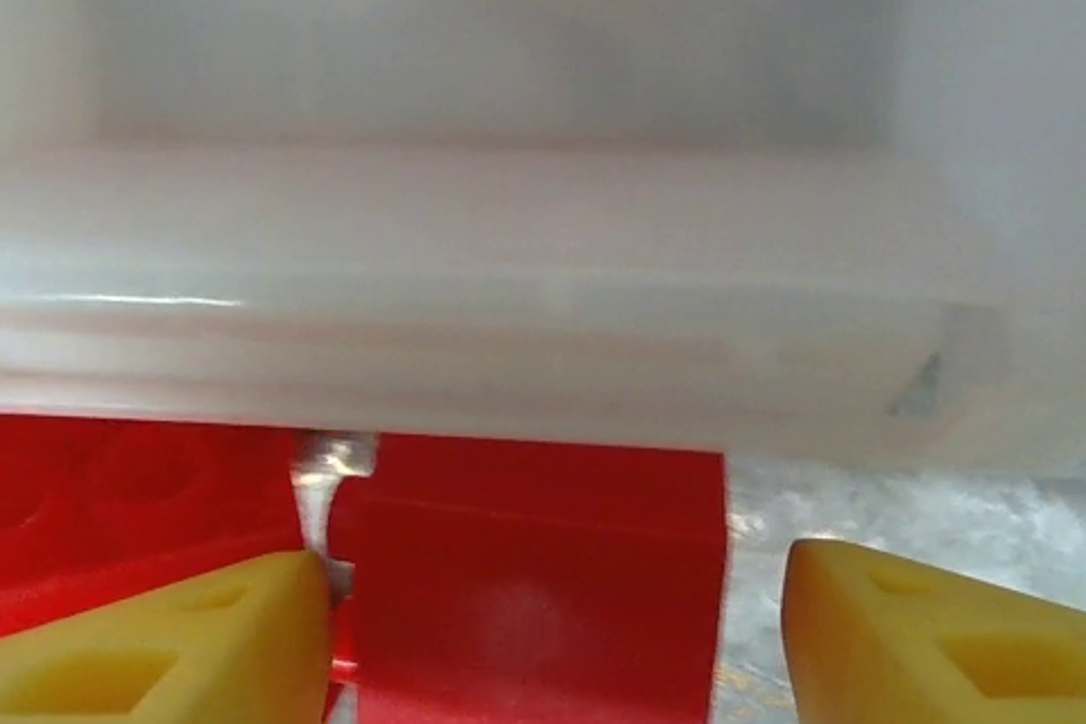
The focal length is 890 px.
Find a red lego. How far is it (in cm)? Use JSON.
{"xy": [537, 582], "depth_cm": 8.9}
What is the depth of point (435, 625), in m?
0.09
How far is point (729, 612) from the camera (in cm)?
12.1
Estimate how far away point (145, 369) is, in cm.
8.3
